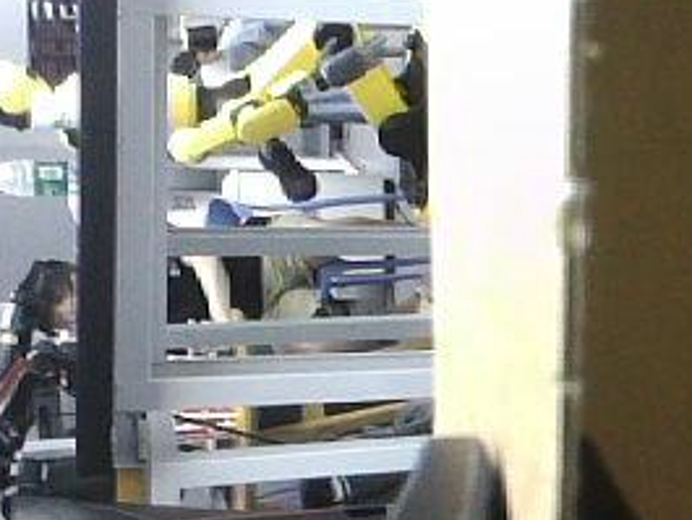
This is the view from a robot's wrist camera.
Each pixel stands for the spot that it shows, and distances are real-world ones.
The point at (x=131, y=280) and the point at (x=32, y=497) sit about 0.30m from each other.
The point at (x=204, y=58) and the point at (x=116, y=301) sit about 1.83m from each other.
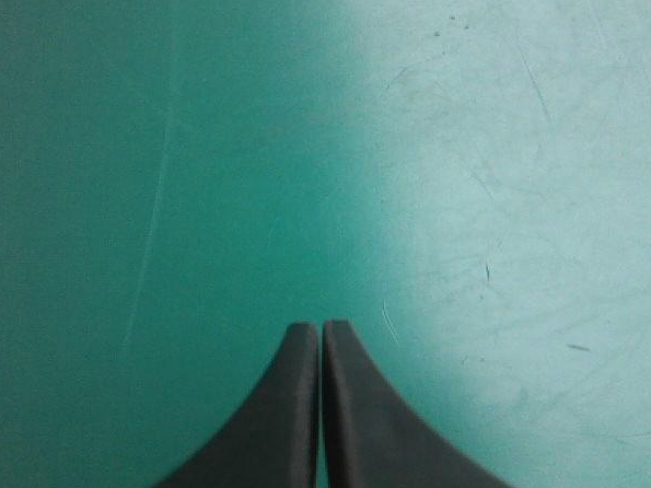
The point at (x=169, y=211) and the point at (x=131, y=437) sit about 0.12m from each other.
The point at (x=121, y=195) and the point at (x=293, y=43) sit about 0.13m from each other.
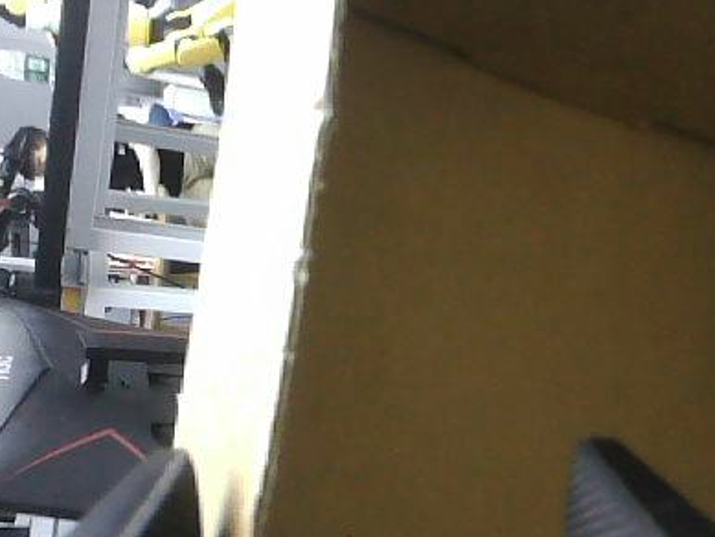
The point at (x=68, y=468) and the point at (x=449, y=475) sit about 1.12m from each other.
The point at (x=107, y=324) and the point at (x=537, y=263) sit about 1.38m from each other.
